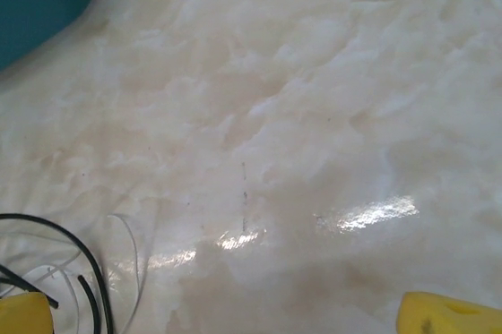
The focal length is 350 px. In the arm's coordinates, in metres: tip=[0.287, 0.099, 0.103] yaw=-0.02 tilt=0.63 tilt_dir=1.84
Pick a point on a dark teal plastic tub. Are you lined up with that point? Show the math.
Dark teal plastic tub: pixel (2, 7)
Going straight down, the gripper lands at: (259, 271)
Error right in the picture: about -0.122 m
Error up in the picture: about 0.132 m
Picture right, in the arm's axes = (cos(yaw), sin(yaw)) = (cos(-0.02), sin(-0.02)) = (1.000, -0.020)
Picture up, in the arm's axes = (-sin(yaw), cos(yaw)) = (0.020, 1.000)
Move = error right * picture right + error up * picture up = -0.122 * (1.000, -0.020) + 0.132 * (0.020, 1.000) = (-0.119, 0.134) m
Target = tip + move = (0.287, 0.099) + (-0.119, 0.134) = (0.168, 0.233) m
Distance to move = sqrt((-0.119)^2 + 0.134^2) = 0.179 m
Lined up (within 0.02 m)? 0.179 >= 0.02, so no
